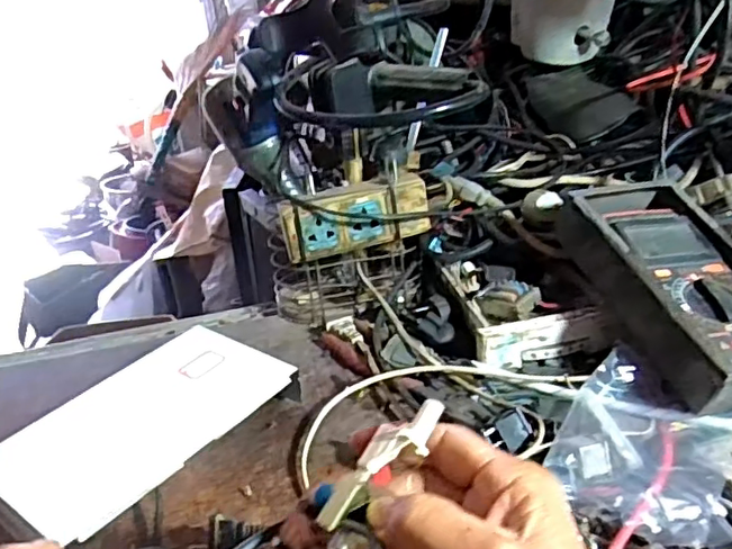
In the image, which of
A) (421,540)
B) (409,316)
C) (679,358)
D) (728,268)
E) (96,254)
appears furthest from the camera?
(96,254)

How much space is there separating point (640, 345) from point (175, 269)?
5.162ft

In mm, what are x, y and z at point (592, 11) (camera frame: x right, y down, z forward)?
(283, -330, 860)

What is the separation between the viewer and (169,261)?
6.275 feet

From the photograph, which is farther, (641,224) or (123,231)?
(123,231)

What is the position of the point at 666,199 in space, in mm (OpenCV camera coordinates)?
(272, -68, 628)

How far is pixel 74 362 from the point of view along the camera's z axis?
0.631 meters

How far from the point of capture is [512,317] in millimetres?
600

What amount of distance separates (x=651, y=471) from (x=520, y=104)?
54.0 cm

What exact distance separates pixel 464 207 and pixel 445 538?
0.502 metres

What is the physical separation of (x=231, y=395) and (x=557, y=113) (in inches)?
22.12

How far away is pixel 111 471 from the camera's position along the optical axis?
1.485ft

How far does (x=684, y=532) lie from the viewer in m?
0.410

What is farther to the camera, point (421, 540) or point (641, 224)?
point (641, 224)

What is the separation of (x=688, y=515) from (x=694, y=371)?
107 mm

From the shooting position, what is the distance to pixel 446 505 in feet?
0.850

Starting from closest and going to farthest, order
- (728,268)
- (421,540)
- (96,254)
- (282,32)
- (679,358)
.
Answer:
(421,540) → (282,32) → (679,358) → (728,268) → (96,254)

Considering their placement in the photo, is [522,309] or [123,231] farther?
[123,231]

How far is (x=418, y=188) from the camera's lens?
0.613 meters

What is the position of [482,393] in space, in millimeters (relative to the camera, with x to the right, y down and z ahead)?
(94, 96, 546)

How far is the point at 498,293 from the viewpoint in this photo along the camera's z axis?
0.611 metres

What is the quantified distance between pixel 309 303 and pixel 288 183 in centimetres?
12.4

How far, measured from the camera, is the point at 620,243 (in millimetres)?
546
